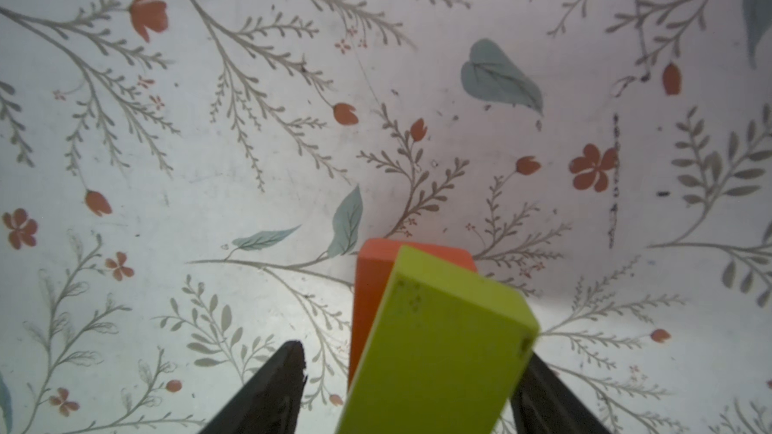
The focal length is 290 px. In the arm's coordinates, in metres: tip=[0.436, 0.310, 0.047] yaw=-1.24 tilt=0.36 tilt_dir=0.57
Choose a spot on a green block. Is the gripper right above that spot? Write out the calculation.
Green block: at (433, 368)
Where the gripper would land: (408, 317)
Gap right in the picture ≈ 0.009 m
Gap up in the picture ≈ 0.023 m (measured in the arm's xy plane; from this camera angle, the point appears below the landing spot)
Picture right, in the arm's axes = (cos(yaw), sin(yaw)) = (cos(-1.24), sin(-1.24)) = (0.325, -0.946)
Picture up, in the arm's axes = (-sin(yaw), cos(yaw)) = (0.946, 0.325)
Move = gap right × picture right + gap up × picture up = 0.009 × (0.325, -0.946) + 0.023 × (0.946, 0.325) = (0.025, -0.001) m
Target = tip + move = (0.436, 0.310) + (0.025, -0.001) = (0.461, 0.309) m
Distance to move = √(0.025² + (-0.001)²) = 0.025 m
Lined up (within 0.02 m)? 0.025 ≥ 0.02, so no
